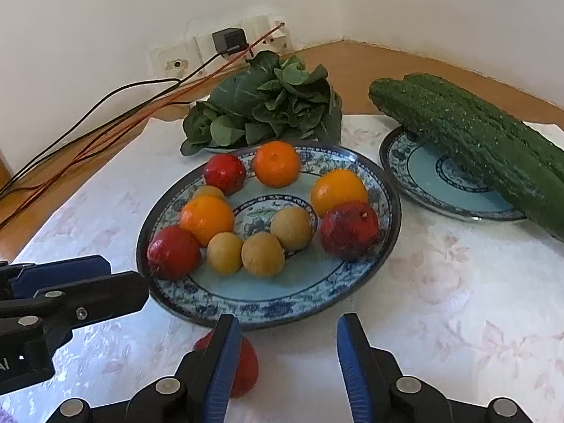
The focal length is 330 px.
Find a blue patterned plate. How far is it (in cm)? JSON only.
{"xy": [422, 172], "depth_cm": 23.9}
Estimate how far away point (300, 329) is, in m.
0.167
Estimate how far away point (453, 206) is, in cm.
20.2
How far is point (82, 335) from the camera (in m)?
0.182
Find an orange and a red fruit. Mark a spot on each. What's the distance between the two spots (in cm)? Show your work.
Orange: pixel (338, 187), depth ≈ 19.3 cm
Red fruit: pixel (175, 249), depth ≈ 18.2 cm
Gap in the image plane ≈ 10.2 cm
Depth gap = 19.3 - 18.2 = 1.1 cm
Straight-line distance = √(gap in the image plane² + depth gap²) = √(10.2² + 1.1²) = 10.3 cm
